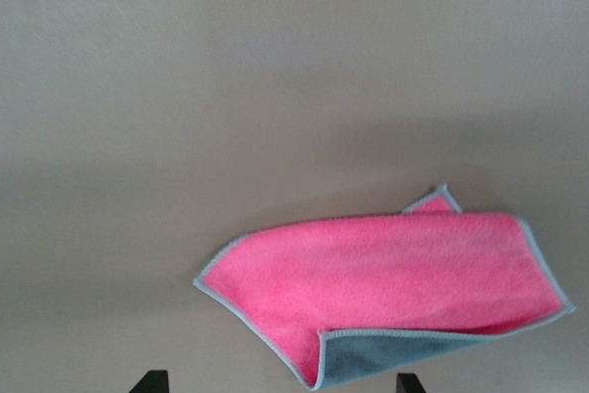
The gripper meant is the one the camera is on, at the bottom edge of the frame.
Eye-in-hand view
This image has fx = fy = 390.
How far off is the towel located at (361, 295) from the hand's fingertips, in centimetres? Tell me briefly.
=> Around 18.5cm to the towel located at (361, 295).
